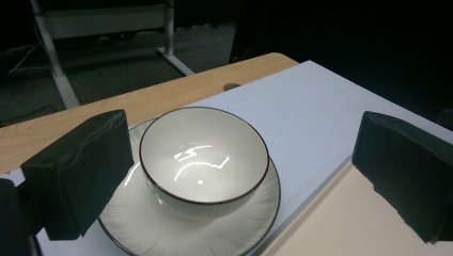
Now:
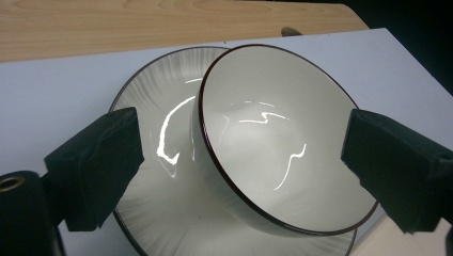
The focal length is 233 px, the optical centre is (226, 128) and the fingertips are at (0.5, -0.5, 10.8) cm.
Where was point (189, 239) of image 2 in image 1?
[161, 242]
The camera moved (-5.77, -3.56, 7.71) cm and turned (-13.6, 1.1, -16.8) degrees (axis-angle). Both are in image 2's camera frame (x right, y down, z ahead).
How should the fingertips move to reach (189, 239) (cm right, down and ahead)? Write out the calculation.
In image 1: (161, 242)
Lens distortion: small
Without the rotation = (161, 242) rotated by (13.6, -1.1, 16.8) degrees = (140, 159)
Shift in y = 159 - 239 = -80 px
Pixels from centre = 159 - 128 = 31 px
Depth = (focal length * move down - pixels from centre * move ahead) / shift = (233 * (-3.56) - 31 * 7.71) / (-80) = (-829.48 - 239.01) / (-80) = -1068.49 / (-80) = 13.4 cm
Right of the camera = (x - centre x) * depth / focal length = (189 - 226) * 13.4 / 233 = -2.1 cm
Down from the camera = (y - centre y) * depth / focal length = (239 - 128) * 13.4 / 233 = 6.4 cm
Offset = (right, down, depth) - fingertips = (-2.1, 6.4, 13.4) - (0.5, -0.5, 10.8) = (-2.6, 6.9, 2.6) cm
Between the fingers? no
